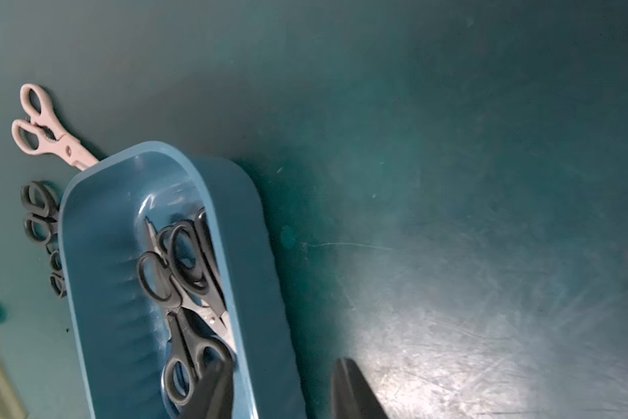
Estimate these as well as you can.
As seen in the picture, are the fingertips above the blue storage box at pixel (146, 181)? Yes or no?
no
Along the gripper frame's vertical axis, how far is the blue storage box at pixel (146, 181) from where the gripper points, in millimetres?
31 down
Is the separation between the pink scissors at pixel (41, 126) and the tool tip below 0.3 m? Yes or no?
no
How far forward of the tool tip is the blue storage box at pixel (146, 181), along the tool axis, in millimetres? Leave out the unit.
193
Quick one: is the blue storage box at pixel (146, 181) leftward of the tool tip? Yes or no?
yes
